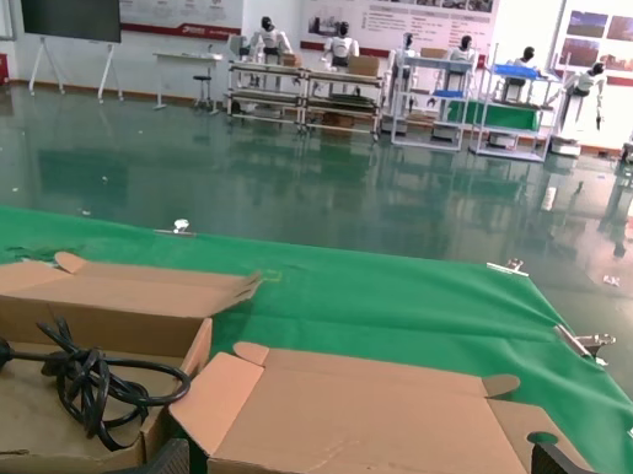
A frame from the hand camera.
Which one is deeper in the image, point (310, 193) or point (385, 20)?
point (385, 20)

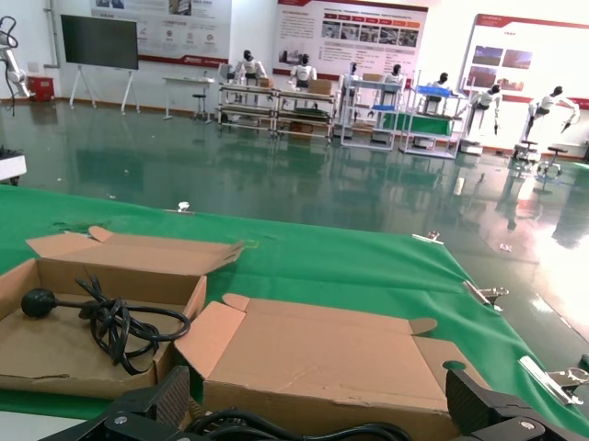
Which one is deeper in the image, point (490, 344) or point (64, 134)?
point (64, 134)

